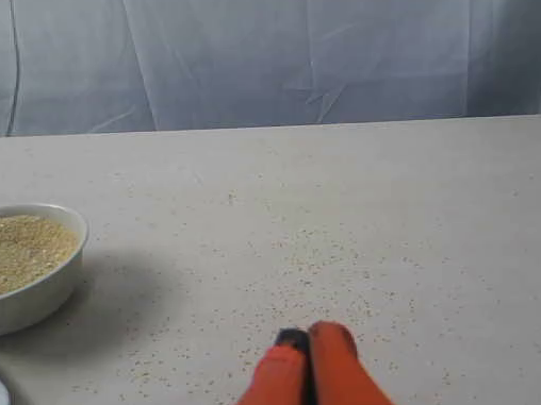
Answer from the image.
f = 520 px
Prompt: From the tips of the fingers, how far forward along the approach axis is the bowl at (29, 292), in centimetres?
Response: ~21.2 cm

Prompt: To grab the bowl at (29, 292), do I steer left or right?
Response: left

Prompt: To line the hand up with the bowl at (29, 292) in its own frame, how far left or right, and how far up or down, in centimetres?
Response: left 18.0 cm, down 8.8 cm

